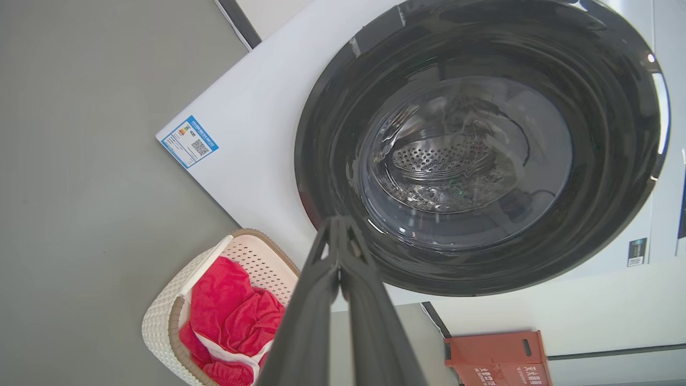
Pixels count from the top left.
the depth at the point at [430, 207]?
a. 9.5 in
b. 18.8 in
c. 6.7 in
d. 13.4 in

b

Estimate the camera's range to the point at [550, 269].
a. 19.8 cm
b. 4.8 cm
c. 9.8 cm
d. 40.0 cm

d

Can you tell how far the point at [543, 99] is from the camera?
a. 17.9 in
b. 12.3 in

b

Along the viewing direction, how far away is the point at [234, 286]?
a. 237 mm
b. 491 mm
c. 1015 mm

b

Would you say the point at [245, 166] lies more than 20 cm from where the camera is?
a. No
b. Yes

b

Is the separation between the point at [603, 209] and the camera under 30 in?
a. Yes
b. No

a

